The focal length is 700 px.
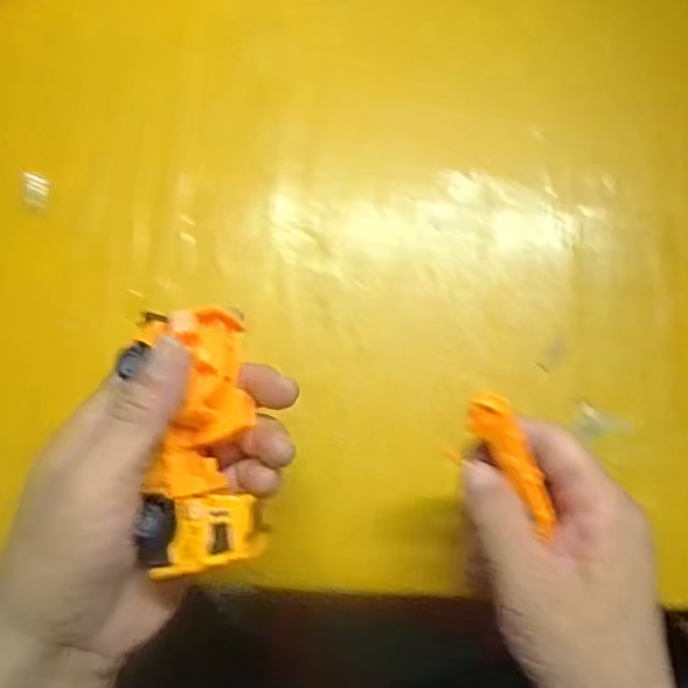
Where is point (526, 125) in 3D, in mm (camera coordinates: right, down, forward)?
(114, -136, 423)

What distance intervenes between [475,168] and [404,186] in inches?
1.80

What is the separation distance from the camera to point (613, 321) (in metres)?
0.386

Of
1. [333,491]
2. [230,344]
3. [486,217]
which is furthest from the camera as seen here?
[486,217]

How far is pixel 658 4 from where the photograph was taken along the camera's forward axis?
1.429 ft

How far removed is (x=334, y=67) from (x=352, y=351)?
0.598 ft

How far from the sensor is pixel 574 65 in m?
0.431

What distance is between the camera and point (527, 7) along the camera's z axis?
44.3 cm

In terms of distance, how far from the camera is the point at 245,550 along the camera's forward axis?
0.279 m

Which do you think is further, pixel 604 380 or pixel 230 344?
pixel 604 380

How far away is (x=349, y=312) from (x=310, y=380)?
4.4cm

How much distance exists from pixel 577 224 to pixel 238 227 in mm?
197

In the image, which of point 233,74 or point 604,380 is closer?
point 604,380

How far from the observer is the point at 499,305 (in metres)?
0.393

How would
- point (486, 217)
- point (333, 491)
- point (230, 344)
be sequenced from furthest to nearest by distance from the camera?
1. point (486, 217)
2. point (333, 491)
3. point (230, 344)

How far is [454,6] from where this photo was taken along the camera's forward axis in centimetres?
44.4

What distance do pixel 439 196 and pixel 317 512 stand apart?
0.625 ft

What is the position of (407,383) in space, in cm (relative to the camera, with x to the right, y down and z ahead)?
(3.6, 2.1, 38.8)

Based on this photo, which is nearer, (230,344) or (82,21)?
(230,344)

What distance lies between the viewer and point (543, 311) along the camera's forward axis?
391 mm

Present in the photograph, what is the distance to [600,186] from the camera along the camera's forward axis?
406 mm

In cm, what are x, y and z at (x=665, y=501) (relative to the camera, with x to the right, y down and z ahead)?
(17.4, 8.5, 37.3)

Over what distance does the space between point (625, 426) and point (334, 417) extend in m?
0.159
